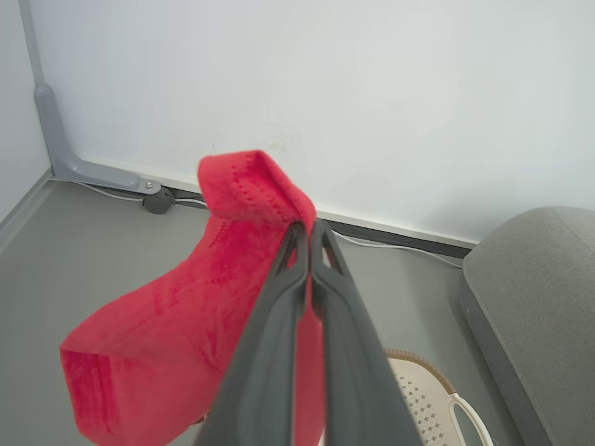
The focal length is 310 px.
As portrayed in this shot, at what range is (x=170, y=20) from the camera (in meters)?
0.403

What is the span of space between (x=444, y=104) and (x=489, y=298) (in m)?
0.348

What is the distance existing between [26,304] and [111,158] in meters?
0.274

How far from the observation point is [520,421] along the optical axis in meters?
0.465

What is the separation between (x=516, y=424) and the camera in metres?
0.476

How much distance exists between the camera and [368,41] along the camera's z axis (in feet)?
1.432

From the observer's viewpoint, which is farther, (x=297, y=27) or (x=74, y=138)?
(x=74, y=138)

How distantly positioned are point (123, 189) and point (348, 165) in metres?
0.422

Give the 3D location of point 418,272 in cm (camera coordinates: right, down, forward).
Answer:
(28.0, 11.4, 71.1)

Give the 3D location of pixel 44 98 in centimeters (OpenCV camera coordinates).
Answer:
(-38.0, -18.7, 43.3)

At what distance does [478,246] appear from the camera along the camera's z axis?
60.0 cm

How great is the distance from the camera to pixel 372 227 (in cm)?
70.4

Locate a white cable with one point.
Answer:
(397,246)

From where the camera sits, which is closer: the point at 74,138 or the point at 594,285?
the point at 594,285

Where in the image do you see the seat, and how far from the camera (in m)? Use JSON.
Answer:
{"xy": [576, 297], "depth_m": 0.411}

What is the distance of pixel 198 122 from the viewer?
1.687 ft

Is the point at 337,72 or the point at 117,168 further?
the point at 117,168

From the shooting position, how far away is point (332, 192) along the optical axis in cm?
63.9

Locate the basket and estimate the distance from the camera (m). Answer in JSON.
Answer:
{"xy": [428, 397], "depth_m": 0.401}

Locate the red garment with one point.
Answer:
[180, 315]

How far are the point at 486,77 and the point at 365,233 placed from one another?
383 millimetres
